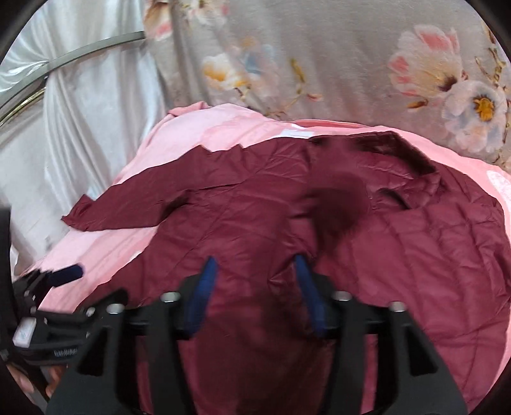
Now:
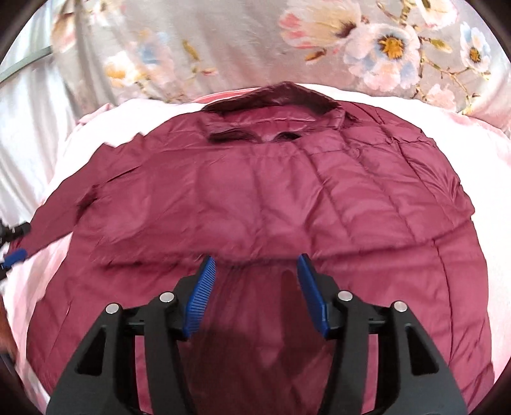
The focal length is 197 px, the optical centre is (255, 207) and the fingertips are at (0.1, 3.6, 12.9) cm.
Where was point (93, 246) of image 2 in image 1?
[182, 254]
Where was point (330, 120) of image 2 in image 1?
[426, 184]
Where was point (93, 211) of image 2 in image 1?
[184, 216]
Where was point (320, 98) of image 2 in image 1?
[421, 158]
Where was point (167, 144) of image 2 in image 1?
[269, 167]
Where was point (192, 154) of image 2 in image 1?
[296, 186]
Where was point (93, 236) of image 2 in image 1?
[183, 243]
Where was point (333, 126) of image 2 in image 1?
[429, 191]
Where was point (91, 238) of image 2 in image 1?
[180, 244]
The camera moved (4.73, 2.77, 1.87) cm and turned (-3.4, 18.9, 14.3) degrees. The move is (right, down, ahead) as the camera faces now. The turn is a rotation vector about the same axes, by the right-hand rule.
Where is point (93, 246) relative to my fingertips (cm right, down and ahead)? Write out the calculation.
In image 1: (182, 254)
Lens distortion: too large to triangulate
Depth ≈ 17.1 cm
Right of the camera ≈ -19.2 cm
Down from the camera ≈ 4.7 cm
From the fingertips = (right, down, depth) − fingertips = (-19.2, 4.7, 17.1) − (0.1, 3.6, 12.9) = (-19.3, 1.1, 4.2) cm
Between the fingers? no
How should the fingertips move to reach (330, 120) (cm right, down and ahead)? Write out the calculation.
In image 1: (426, 184)
Lens distortion: too large to triangulate
Depth ≈ 24.5 cm
Right of the camera ≈ 10.6 cm
Down from the camera ≈ -12.3 cm
From the fingertips = (right, down, depth) − fingertips = (10.6, -12.3, 24.5) − (0.1, 3.6, 12.9) = (10.5, -15.9, 11.6) cm
Between the fingers? no
